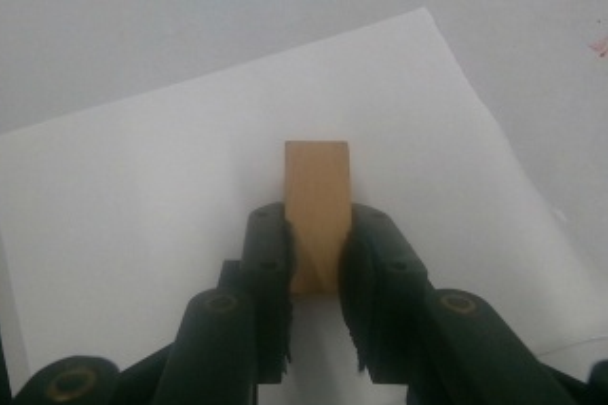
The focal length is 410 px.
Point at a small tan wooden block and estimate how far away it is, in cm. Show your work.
Pixel: (318, 158)
Endpoints: (318, 141), (318, 293)
Size in pixels = 293 − 141 = 152 px
True size ≈ 3.4 cm
Distance from the camera = focal length × true size / size in pixels = 410 × 3.4 / 152 = 9.2 cm
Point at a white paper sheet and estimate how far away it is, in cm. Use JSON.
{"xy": [130, 183], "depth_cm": 11.8}
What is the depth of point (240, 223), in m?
0.12
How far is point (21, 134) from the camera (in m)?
0.12
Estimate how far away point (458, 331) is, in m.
0.06
